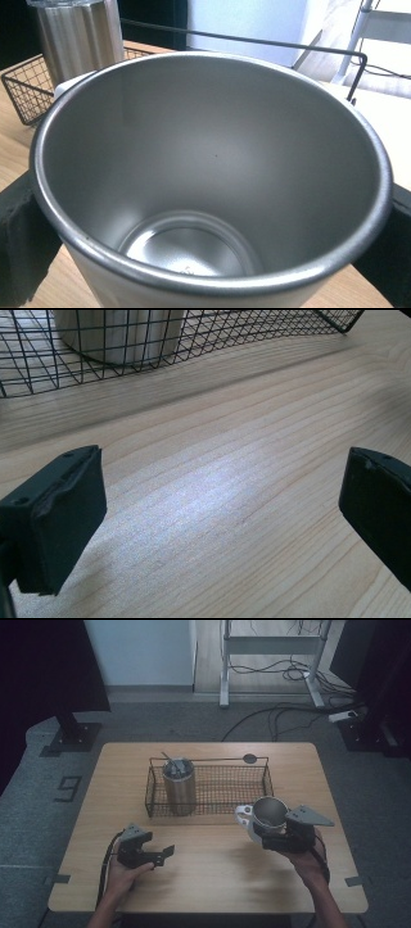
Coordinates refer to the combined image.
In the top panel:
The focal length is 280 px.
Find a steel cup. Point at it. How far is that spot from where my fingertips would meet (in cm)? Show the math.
Where the fingertips would meet: pixel (192, 170), depth ≈ 11.2 cm
Steel cup: pixel (213, 173), depth ≈ 13.2 cm
Ahead = object depth − fingertip depth = 13.2 − 11.2 = 2.0 cm
Right of the fingertips ≈ 1.2 cm
Down from the fingertips ≈ 0.3 cm
Distance = √(ahead² + right² + down²) = √(2.0² + 1.2² + 0.3²) = 2.4 cm
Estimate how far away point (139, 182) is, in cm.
12.9
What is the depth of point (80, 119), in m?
0.089
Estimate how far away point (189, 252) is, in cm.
12.9
